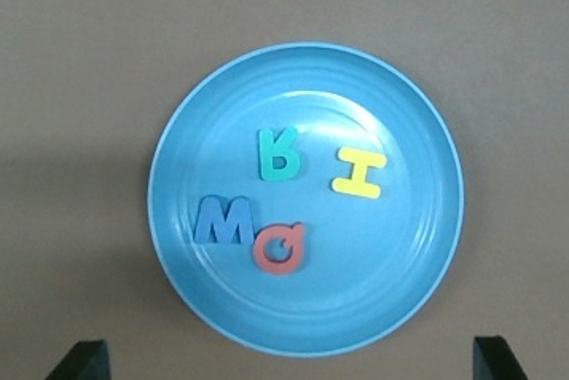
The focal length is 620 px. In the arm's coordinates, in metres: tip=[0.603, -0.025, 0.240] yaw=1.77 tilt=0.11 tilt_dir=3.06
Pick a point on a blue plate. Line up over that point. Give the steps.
Blue plate: at (306, 201)
Where the gripper would land: (302, 209)
Offset right in the image ~ 0.003 m
Offset up in the image ~ 0.005 m
Image right, in the arm's axes = (cos(yaw), sin(yaw)) = (cos(1.77), sin(1.77)) = (-0.198, 0.980)
Image up, in the arm's axes = (-sin(yaw), cos(yaw)) = (-0.980, -0.198)
Move = offset right * image right + offset up * image up = 0.003 * (-0.198, 0.980) + 0.005 * (-0.980, -0.198) = (-0.005, 0.002) m
Goal = tip + move = (0.603, -0.025) + (-0.005, 0.002) = (0.598, -0.023) m
Distance to move = sqrt((-0.005)**2 + 0.002**2) = 0.005 m
Lined up before moving (within 0.02 m)? 0.005 < 0.02, so yes
